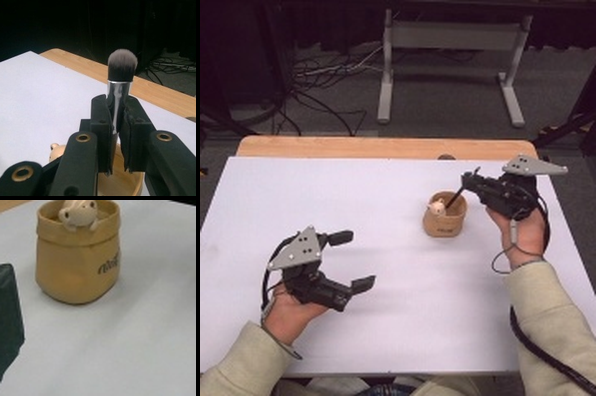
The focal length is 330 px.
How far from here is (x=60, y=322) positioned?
0.300 m

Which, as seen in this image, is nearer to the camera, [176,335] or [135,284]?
[176,335]

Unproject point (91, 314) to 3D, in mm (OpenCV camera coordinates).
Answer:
(-4, 15, 308)

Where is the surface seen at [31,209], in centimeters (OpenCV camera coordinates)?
(-9.8, -13.3, 51.9)

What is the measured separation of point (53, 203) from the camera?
324 mm

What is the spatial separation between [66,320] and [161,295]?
3.88 inches

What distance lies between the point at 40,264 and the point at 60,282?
0.026m

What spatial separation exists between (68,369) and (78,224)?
113 mm

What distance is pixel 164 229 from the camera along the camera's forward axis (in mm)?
461

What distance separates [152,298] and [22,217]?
0.259 m

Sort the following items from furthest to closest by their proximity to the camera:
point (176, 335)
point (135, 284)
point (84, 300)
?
point (135, 284), point (84, 300), point (176, 335)

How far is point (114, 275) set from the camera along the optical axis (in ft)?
1.075

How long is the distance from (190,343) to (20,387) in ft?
0.446

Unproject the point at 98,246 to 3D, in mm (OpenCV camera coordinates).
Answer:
(1, -45, 292)

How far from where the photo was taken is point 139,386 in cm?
23.9

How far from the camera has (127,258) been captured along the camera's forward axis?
393 millimetres

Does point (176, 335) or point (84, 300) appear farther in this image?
point (84, 300)

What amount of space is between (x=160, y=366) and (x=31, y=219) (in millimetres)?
321

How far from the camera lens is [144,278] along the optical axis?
0.357m

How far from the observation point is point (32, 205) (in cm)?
53.5

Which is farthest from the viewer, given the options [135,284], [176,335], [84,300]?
[135,284]

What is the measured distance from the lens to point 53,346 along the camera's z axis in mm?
276
